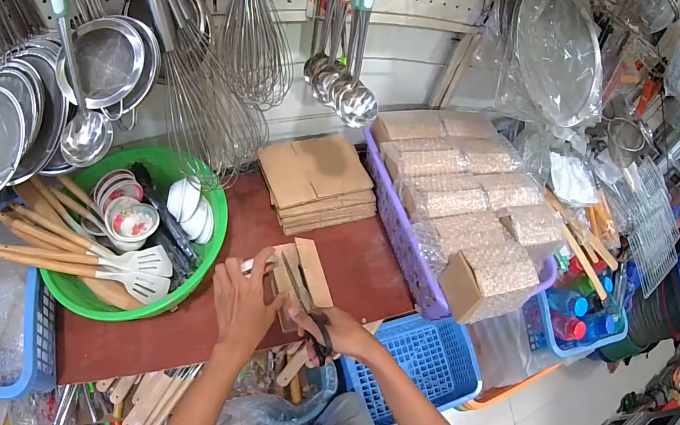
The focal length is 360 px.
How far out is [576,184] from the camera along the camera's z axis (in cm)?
86.7

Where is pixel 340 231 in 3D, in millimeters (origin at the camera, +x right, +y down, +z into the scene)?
(0, 41, 772)

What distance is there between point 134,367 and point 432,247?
1.782 feet

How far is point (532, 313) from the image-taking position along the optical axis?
3.073ft

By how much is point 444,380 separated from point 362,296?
0.657m

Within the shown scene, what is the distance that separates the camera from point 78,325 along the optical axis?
52.6cm

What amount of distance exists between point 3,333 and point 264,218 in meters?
0.599

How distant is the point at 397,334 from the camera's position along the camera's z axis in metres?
1.110

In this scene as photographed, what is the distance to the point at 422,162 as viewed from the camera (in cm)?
62.5

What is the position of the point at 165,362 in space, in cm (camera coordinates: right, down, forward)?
(-29.9, 25.9, 53.7)

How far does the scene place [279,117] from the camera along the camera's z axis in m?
0.743

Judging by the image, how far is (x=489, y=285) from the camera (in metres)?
0.472

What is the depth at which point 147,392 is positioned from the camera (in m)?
0.784

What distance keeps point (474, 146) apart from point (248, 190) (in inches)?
18.94

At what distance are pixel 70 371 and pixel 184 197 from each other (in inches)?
15.48

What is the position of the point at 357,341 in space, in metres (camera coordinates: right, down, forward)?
(0.027, 0.172, 0.469)

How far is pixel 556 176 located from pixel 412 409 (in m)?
0.772

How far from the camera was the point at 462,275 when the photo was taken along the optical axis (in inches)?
19.44

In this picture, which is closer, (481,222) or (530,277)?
(530,277)

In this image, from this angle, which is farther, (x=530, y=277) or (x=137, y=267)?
(x=137, y=267)
